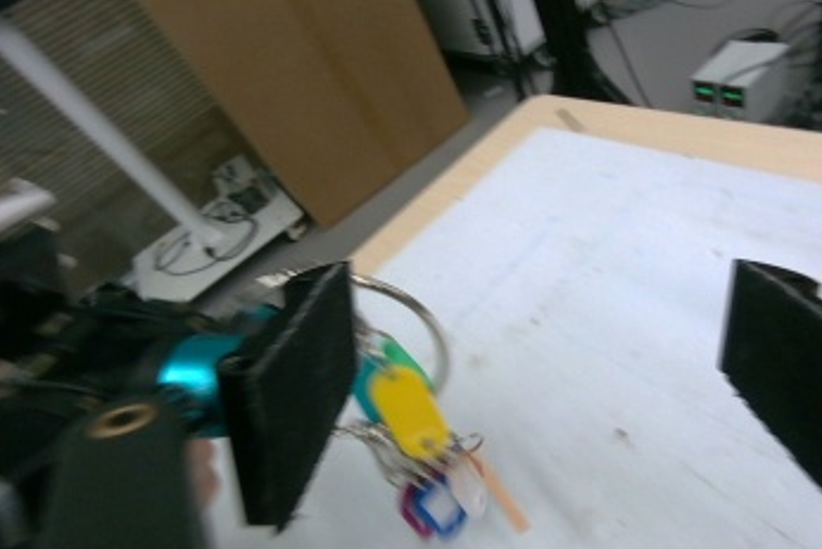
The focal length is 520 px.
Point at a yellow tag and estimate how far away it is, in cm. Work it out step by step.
Pixel: (400, 395)
Edges: (387, 424), (434, 401)
Apparent size = sqrt((434 - 387)^2 + (424 - 401)^2) = 52 px
True size ≈ 2.1 cm
Depth = focal length * true size / apparent size = 520 * 2.1 / 52 = 21.0 cm
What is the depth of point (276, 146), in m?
1.789
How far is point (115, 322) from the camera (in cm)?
21.4
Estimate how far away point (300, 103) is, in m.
1.773
